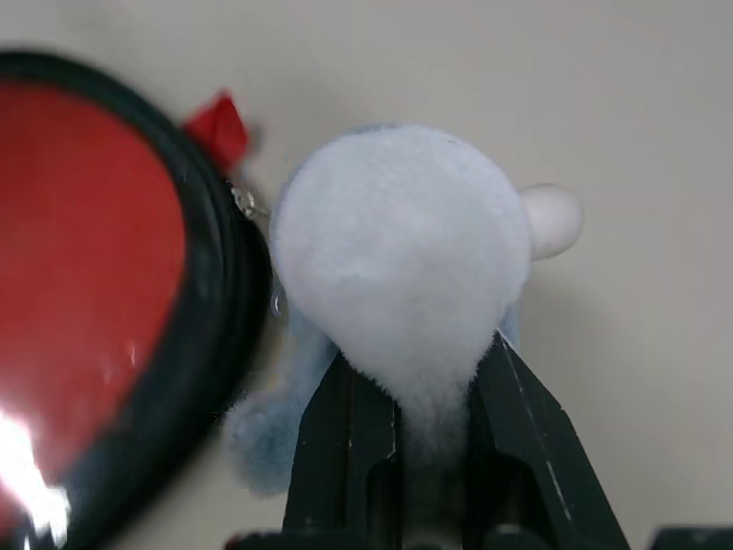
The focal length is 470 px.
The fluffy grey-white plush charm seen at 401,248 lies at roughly 65 millimetres from the camera.
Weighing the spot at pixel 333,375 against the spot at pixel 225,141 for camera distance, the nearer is the spot at pixel 333,375.
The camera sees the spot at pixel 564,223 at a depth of 99 millimetres.
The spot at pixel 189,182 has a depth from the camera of 173 millimetres.
